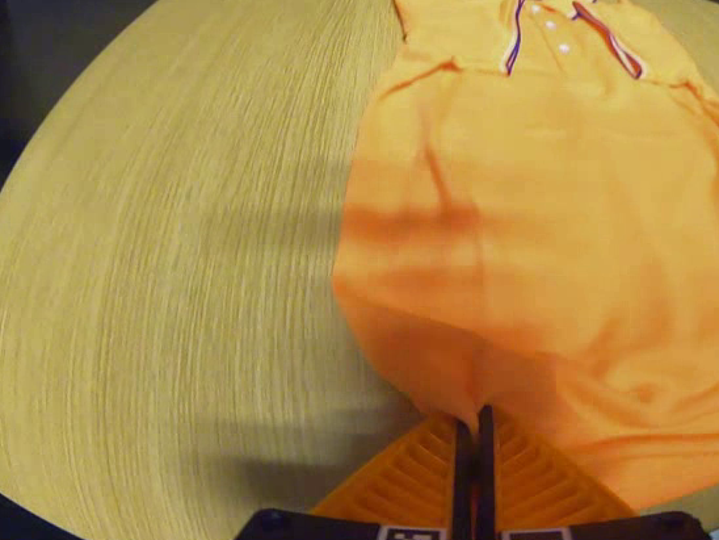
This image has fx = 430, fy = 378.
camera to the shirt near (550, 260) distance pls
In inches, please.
It's 8 in away.
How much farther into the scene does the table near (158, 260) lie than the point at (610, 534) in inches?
Around 7 in, I think.
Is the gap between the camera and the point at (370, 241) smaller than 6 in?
no
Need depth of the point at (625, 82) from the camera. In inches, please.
I'd estimate 10 in.
